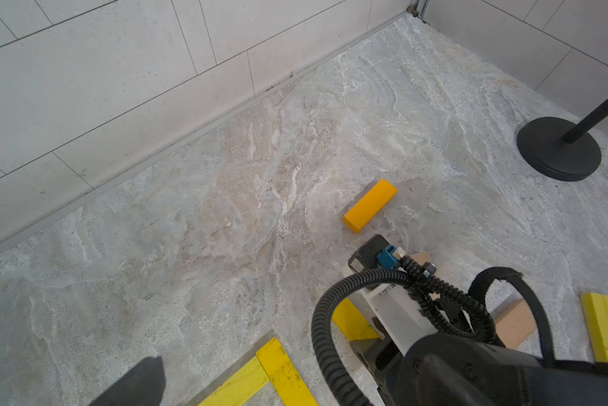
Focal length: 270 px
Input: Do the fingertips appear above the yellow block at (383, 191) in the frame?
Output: No
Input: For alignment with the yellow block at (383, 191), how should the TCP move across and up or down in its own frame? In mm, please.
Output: Right: 137 millimetres, down: 66 millimetres
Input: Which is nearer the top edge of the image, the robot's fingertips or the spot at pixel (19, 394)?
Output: The robot's fingertips
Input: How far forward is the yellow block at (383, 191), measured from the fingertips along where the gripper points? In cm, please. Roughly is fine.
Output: Roughly 30 centimetres
